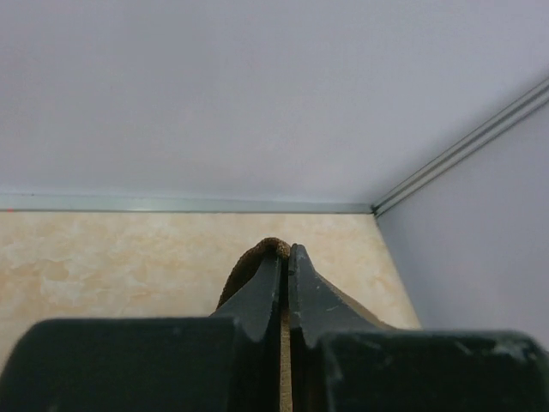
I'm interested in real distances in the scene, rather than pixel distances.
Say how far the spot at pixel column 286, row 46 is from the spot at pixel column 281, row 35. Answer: Approximately 1.8 centimeters
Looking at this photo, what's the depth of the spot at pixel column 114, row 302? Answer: Approximately 47.2 centimeters
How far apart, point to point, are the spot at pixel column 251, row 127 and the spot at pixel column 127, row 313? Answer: Approximately 29.1 centimeters
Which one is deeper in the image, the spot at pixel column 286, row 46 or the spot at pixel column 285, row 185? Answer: The spot at pixel column 285, row 185
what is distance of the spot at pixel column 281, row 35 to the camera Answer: Approximately 38.7 centimeters
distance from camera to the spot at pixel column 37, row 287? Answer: Approximately 43.6 centimeters
